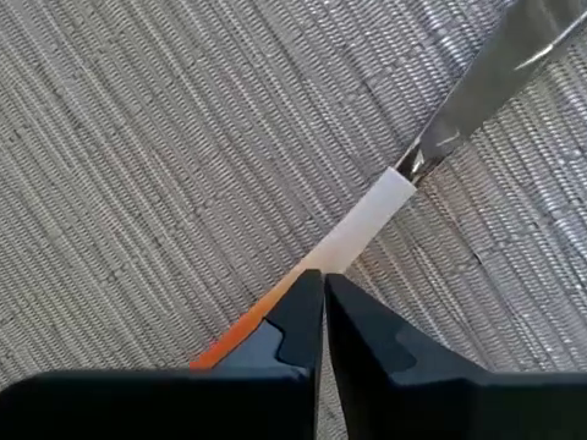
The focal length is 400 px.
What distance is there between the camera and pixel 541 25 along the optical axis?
0.106 m

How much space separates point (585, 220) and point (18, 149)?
0.603 ft

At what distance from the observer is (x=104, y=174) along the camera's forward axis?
0.133 meters

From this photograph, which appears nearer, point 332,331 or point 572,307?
point 332,331

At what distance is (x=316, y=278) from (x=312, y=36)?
0.069 m

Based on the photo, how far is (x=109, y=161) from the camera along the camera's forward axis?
0.434ft

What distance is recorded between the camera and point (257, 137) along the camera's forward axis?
122 millimetres

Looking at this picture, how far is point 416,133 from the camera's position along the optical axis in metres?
0.115

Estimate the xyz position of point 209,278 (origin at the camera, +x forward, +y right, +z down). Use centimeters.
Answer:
(13.2, -2.8, 1.9)

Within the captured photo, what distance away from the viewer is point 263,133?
12.2 cm

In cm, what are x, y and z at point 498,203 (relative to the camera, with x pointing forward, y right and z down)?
(11.5, 5.9, -0.5)

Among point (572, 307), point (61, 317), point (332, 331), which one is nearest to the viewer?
point (332, 331)

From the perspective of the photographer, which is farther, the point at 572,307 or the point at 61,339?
the point at 61,339

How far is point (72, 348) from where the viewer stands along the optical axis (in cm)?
14.9

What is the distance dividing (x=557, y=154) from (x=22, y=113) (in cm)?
17.1

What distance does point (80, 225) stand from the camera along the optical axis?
0.453ft

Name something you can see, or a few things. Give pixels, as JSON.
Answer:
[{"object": "white-and-orange handle", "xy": [367, 220]}]

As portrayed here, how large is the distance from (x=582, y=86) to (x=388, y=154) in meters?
0.053
